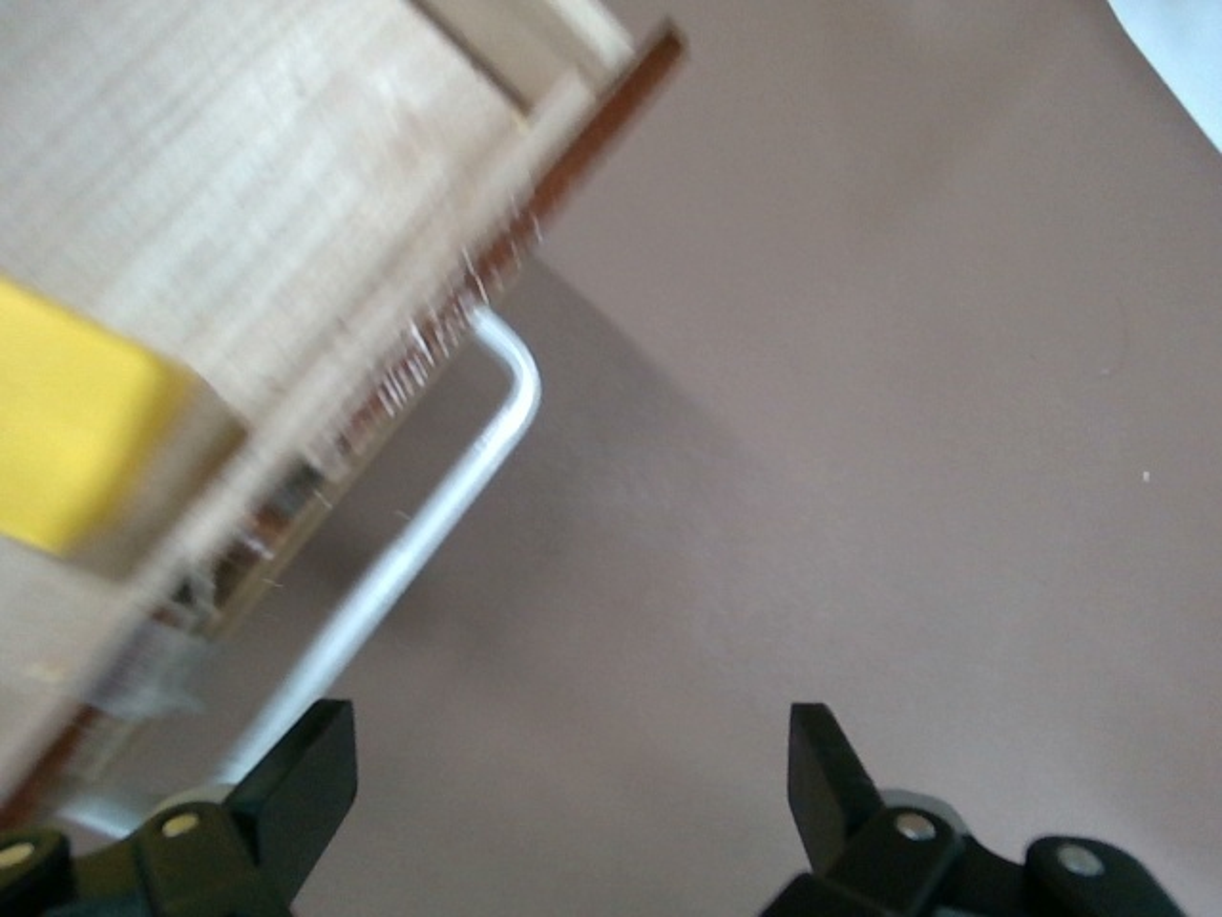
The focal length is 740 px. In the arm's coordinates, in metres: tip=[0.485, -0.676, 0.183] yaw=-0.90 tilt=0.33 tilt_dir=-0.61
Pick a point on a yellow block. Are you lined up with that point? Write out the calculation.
Yellow block: at (90, 400)
Going straight down, the gripper lands at: (467, 603)
Error right in the picture ~ -0.100 m
Error up in the picture ~ 0.078 m
Picture right, in the arm's axes = (cos(yaw), sin(yaw)) = (cos(-0.90), sin(-0.90)) = (0.622, -0.783)
Picture up, in the arm's axes = (-sin(yaw), cos(yaw)) = (0.783, 0.622)
Move = error right * picture right + error up * picture up = -0.100 * (0.622, -0.783) + 0.078 * (0.783, 0.622) = (-0.001, 0.127) m
New position = tip + move = (0.485, -0.676) + (-0.001, 0.127) = (0.484, -0.549) m
Length of the move = sqrt((-0.001)**2 + 0.127**2) = 0.127 m
Lined up (within 0.02 m)? 0.127 >= 0.02, so no
